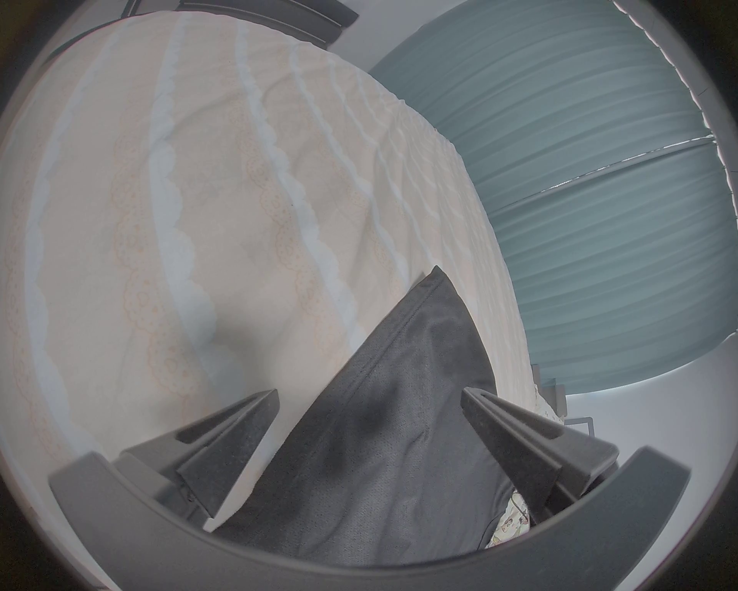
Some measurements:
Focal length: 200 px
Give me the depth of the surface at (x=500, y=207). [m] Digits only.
1.144
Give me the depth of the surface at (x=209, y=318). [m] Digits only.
0.074
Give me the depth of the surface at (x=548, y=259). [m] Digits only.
1.048
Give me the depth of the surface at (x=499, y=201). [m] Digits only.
1.130
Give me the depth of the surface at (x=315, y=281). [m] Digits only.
0.117
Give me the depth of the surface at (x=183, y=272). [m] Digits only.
0.069
